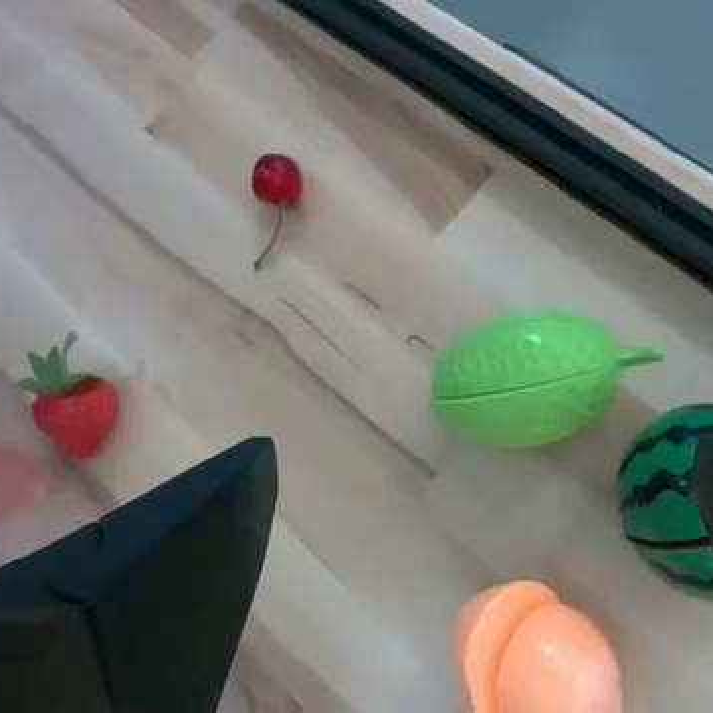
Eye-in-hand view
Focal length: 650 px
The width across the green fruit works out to 2.6 inches.
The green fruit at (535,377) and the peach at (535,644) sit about 3.4 inches from each other.
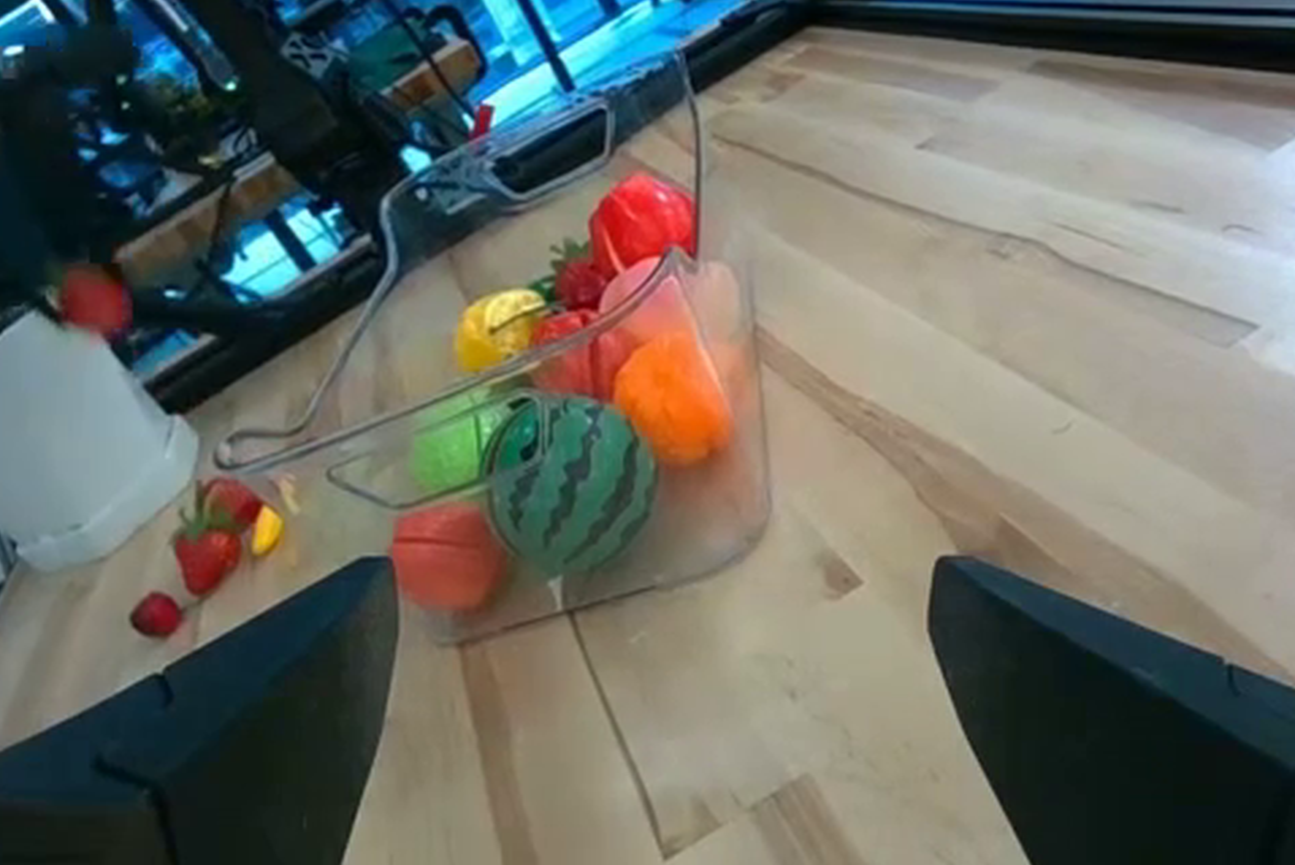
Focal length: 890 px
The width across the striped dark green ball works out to 2.3 inches.
